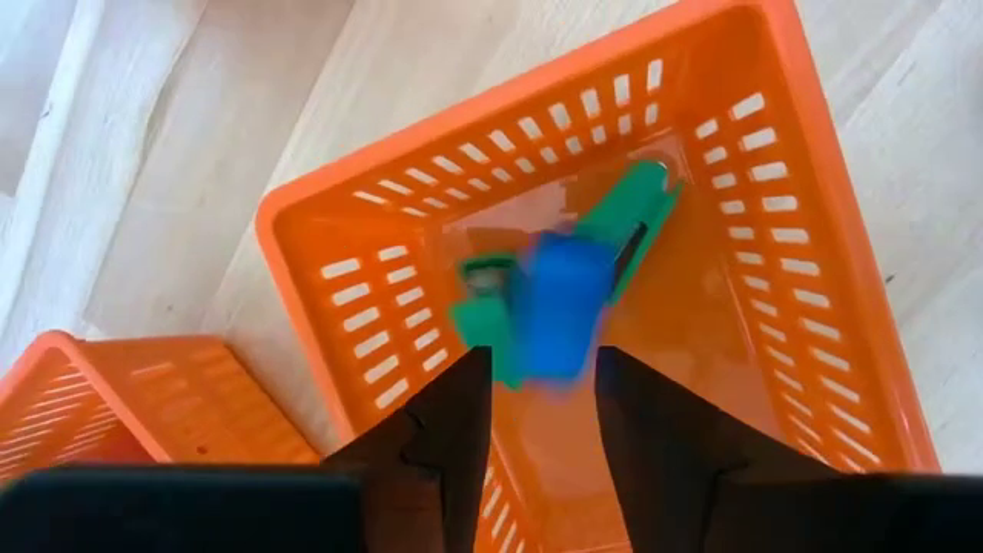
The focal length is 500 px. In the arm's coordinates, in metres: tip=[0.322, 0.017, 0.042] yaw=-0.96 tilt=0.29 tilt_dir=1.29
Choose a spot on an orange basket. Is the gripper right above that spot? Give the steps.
Orange basket: pixel (768, 245)
Spot straight below the gripper: (546, 355)
Error right in the image ≈ 0.052 m
Error up in the image ≈ 0.026 m
Image right, in the arm's axes = (cos(yaw), sin(yaw)) = (cos(-0.96), sin(-0.96)) = (0.574, -0.819)
Image up, in the arm's axes = (-sin(yaw), cos(yaw)) = (0.819, 0.574)
Move = error right × image right + error up × image up = 0.052 × (0.574, -0.819) + 0.026 × (0.819, 0.574) = (0.051, -0.028) m
New position = tip + move = (0.322, 0.017) + (0.051, -0.028) = (0.373, -0.011) m
Distance to move = √(0.051² + (-0.028)²) = 0.058 m
Lined up (within 0.02 m)? 0.058 ≥ 0.02, so no
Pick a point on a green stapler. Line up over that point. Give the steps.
Green stapler: pixel (633, 223)
Spot straight below the gripper: (546, 355)
Error right in the image ≈ 0.021 m
Error up in the image ≈ 0.032 m
Image right, in the arm's axes = (cos(yaw), sin(yaw)) = (cos(-0.96), sin(-0.96)) = (0.574, -0.819)
Image up, in the arm's axes = (-sin(yaw), cos(yaw)) = (0.819, 0.574)
Move = error right × image right + error up × image up = 0.021 × (0.574, -0.819) + 0.032 × (0.819, 0.574) = (0.038, 0.001) m
New position = tip + move = (0.322, 0.017) + (0.038, 0.001) = (0.360, 0.018) m
Distance to move = √(0.038² + 0.001²) = 0.038 m
Lined up already (within 0.02 m)? 0.038 ≥ 0.02, so no
